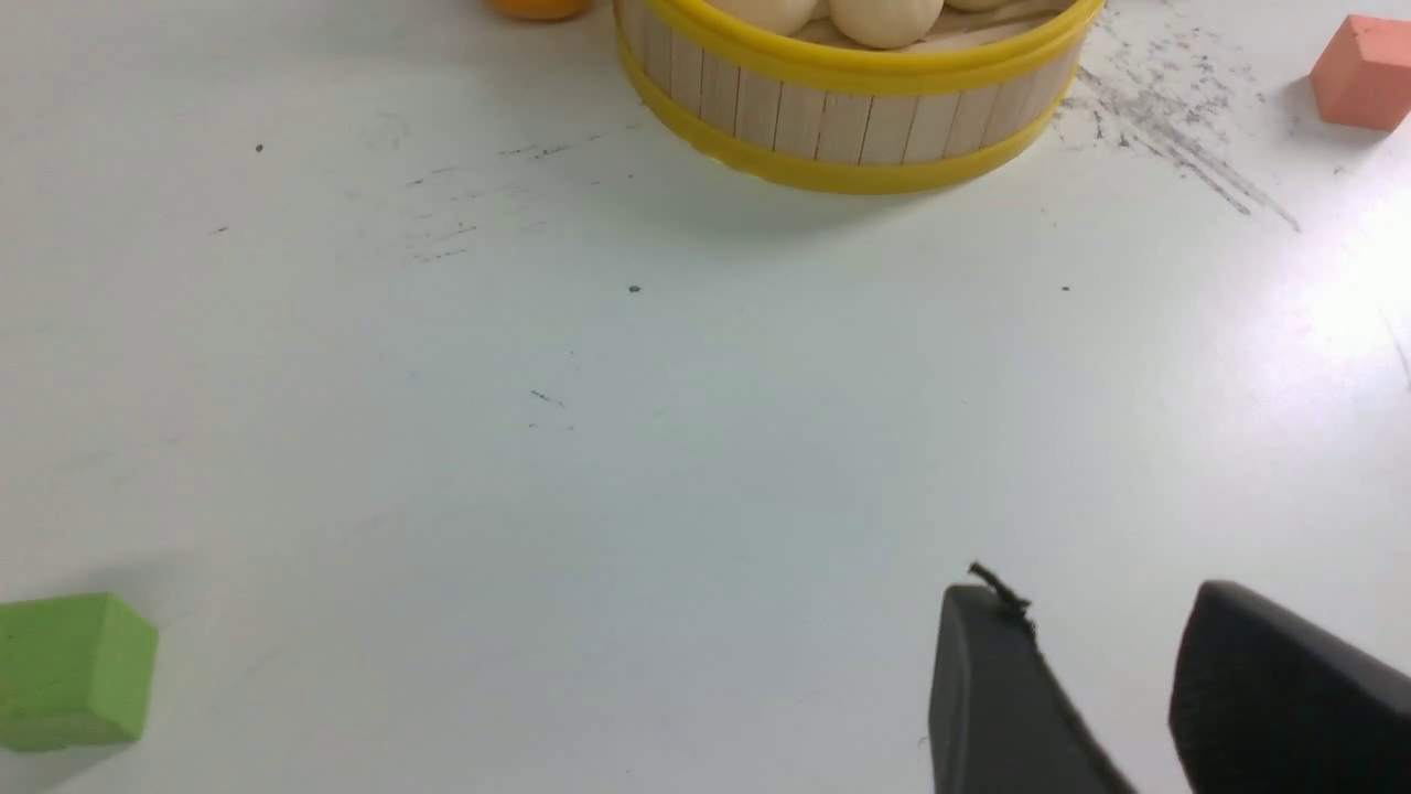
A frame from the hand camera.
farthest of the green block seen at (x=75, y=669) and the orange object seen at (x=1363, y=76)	the orange object
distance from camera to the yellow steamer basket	39.9 cm
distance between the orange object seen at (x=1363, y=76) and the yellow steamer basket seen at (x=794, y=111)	26.6 cm
